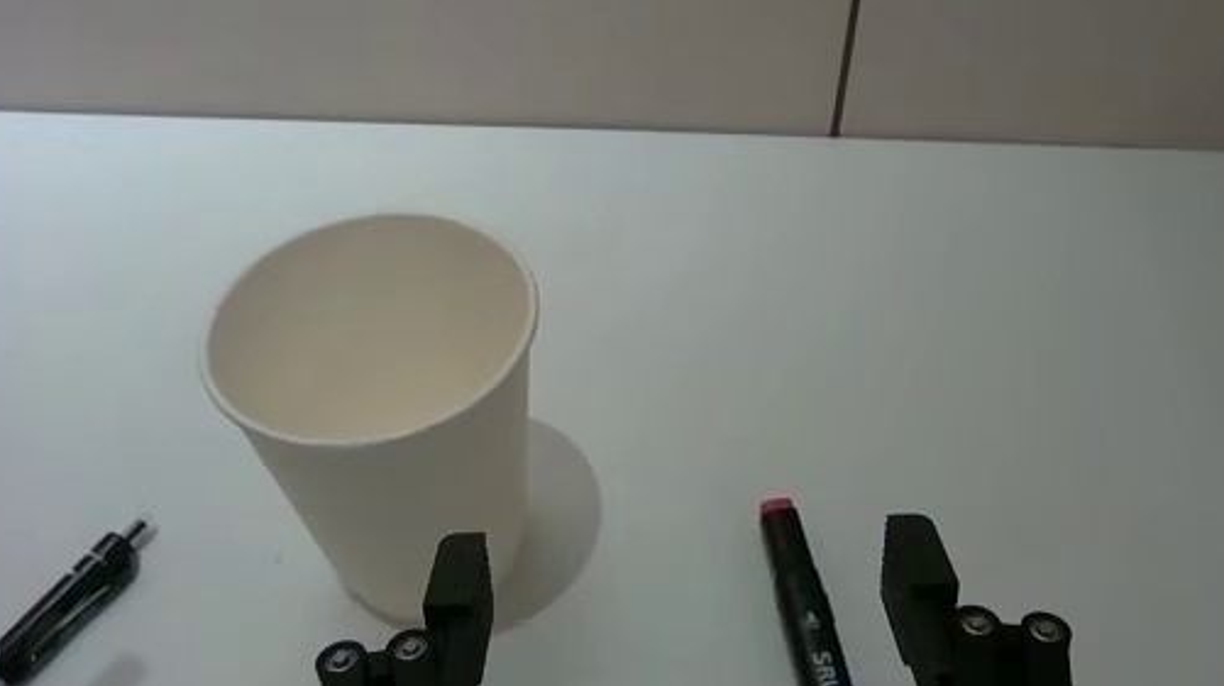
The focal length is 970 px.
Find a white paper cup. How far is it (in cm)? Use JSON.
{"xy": [375, 394], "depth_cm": 31.8}
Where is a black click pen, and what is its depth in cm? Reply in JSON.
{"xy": [10, 662], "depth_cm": 29.9}
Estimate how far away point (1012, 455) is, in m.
0.374
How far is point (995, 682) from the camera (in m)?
0.141
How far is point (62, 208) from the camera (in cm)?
46.8
